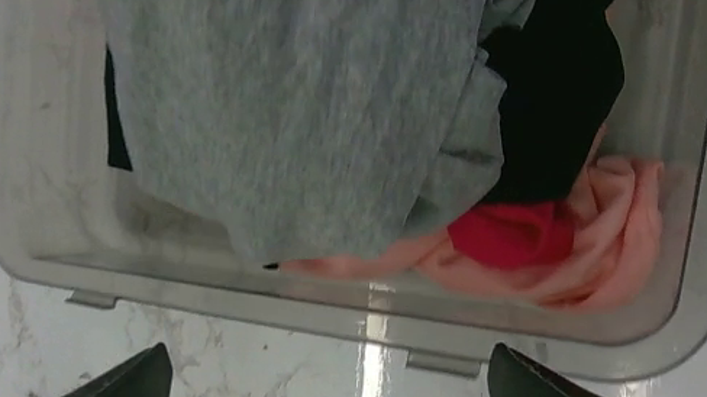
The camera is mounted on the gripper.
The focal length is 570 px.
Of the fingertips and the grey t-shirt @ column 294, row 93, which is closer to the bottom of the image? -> the fingertips
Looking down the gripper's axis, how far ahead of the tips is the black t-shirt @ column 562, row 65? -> 15.9 centimeters
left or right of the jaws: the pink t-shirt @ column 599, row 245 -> right
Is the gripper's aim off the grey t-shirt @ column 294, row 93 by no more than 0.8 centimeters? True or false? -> false
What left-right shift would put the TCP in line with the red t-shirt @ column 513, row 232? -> right: 8.7 centimeters
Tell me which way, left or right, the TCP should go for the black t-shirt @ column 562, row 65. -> right
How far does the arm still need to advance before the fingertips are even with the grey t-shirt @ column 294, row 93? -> 10.8 centimeters
